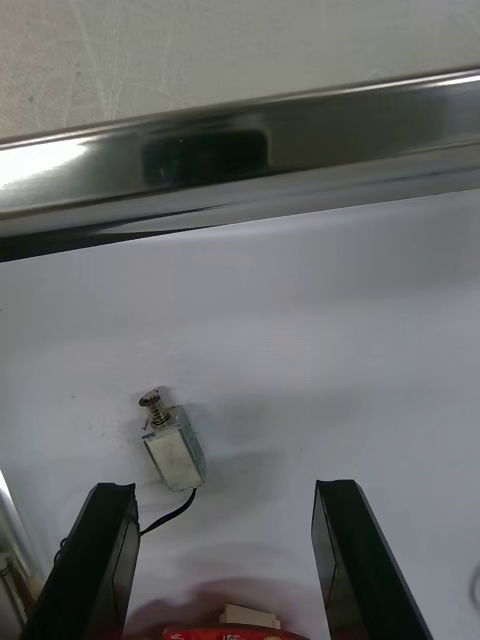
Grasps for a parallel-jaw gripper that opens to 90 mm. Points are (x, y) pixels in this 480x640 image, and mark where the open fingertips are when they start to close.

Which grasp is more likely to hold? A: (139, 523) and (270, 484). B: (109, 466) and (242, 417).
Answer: B

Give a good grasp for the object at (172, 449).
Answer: [[115, 455], [229, 417]]

